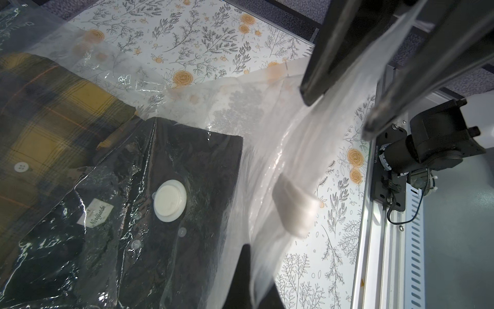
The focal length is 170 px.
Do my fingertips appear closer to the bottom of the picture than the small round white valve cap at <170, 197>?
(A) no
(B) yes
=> B
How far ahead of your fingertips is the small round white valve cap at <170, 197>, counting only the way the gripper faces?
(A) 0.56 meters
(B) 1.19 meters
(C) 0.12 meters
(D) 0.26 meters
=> C
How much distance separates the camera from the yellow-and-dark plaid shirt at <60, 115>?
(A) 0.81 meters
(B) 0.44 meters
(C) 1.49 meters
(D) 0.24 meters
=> D
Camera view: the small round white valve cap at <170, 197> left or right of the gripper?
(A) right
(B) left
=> B
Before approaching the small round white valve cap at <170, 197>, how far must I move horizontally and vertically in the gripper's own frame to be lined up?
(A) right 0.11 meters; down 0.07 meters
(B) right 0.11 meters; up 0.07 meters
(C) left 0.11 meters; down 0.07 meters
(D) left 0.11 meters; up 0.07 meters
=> C
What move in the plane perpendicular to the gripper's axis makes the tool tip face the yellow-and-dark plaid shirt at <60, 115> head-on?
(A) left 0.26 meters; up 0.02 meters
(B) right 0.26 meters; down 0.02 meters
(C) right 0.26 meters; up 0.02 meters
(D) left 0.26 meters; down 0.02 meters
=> A
